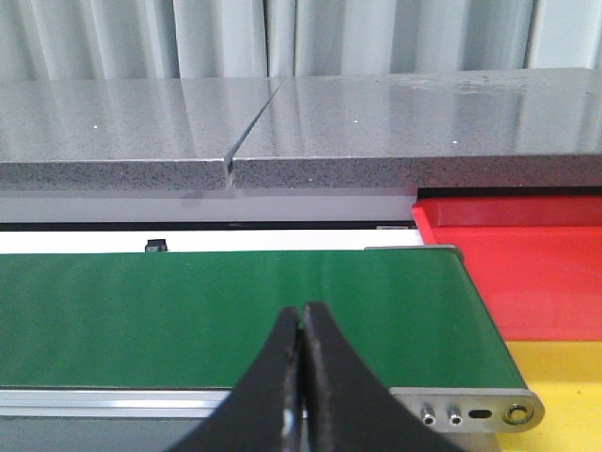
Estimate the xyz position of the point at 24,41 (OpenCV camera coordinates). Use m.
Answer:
(-0.695, -0.439, 1.188)

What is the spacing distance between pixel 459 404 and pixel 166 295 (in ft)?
0.675

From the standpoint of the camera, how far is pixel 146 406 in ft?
0.852

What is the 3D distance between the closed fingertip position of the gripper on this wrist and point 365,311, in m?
0.201

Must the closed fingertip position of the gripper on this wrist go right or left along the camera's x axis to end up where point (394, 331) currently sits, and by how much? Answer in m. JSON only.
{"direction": "right", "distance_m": 0.057}

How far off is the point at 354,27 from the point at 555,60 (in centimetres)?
45.5

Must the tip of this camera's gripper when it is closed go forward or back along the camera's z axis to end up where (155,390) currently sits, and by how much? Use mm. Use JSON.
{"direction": "forward", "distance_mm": 141}

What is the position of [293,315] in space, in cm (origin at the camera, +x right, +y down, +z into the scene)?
(-0.1, 2.3, 10.5)

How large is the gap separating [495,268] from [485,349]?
22.2 cm

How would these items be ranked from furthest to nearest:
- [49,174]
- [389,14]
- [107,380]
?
1. [389,14]
2. [49,174]
3. [107,380]

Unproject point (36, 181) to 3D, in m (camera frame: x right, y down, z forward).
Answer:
(-0.314, -0.040, 0.561)

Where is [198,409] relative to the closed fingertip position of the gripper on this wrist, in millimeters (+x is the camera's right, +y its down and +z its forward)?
(-58, 76, 142)

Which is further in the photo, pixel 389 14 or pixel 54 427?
pixel 389 14

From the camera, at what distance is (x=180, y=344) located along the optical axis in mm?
289

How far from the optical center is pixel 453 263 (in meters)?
0.361

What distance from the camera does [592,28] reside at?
39.66 inches

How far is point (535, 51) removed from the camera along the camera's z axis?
1.044 metres

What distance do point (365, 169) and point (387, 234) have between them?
3.41 inches

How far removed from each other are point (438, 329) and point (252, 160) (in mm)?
309

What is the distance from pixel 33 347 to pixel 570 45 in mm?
1153

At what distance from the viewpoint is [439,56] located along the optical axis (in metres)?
1.090

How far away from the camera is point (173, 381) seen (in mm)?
261

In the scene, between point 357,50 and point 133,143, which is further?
point 357,50

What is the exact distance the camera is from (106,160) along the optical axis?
54.5 cm

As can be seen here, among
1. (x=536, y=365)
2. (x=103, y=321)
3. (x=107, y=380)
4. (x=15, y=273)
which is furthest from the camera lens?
(x=15, y=273)

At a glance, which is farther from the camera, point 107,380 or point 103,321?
point 103,321

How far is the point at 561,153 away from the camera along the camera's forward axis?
1.662ft
